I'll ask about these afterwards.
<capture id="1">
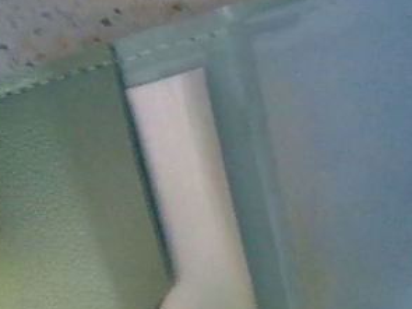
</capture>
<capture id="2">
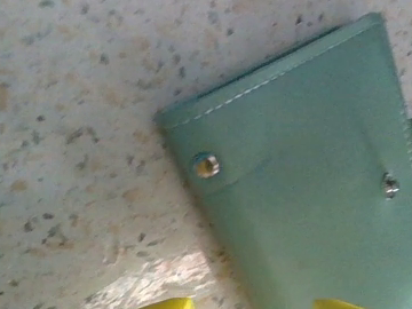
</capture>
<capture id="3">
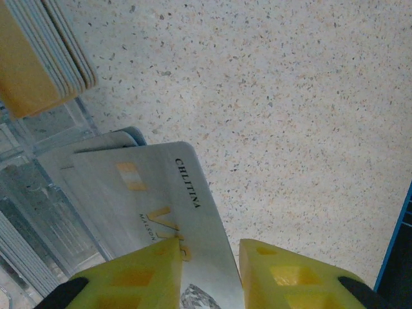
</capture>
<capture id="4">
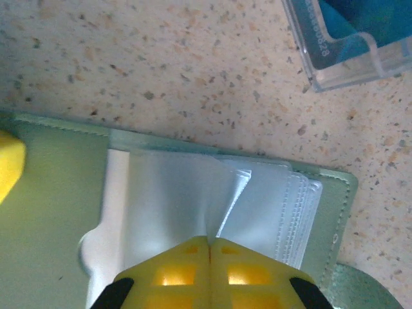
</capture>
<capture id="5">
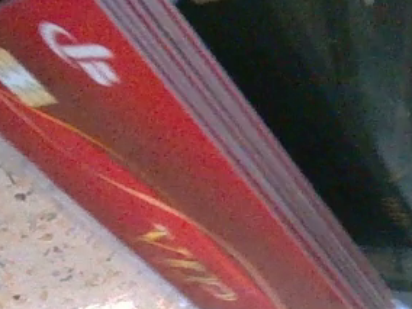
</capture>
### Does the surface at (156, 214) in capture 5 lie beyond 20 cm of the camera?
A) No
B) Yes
A) No

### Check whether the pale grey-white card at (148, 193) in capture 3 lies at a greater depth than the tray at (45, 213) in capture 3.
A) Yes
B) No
B) No

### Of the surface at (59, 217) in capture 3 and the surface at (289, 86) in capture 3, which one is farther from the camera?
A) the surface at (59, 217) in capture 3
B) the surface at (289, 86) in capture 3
B) the surface at (289, 86) in capture 3

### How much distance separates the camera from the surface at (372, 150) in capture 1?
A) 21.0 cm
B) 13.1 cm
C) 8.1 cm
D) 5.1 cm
C) 8.1 cm

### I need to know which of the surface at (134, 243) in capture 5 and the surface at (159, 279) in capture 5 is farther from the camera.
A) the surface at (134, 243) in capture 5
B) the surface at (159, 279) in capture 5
B) the surface at (159, 279) in capture 5

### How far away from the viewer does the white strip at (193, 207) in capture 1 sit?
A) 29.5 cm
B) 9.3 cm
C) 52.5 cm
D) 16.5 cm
B) 9.3 cm

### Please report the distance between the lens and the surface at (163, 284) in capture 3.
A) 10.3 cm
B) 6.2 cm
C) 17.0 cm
B) 6.2 cm

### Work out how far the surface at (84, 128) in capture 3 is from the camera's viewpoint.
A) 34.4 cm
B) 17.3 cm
B) 17.3 cm

